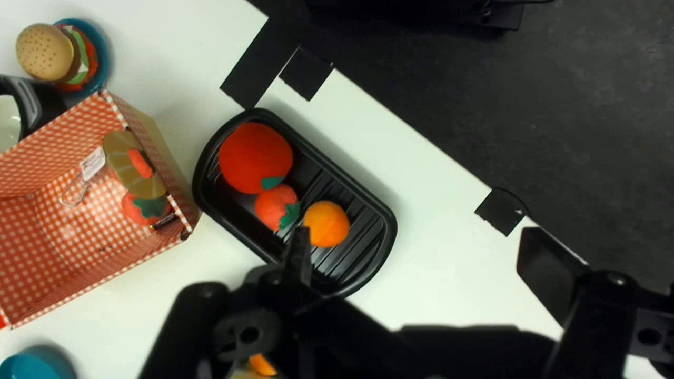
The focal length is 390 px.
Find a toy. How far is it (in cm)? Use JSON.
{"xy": [256, 151], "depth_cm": 41.8}
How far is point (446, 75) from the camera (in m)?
1.21
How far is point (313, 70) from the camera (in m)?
0.47
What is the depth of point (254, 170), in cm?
41.8
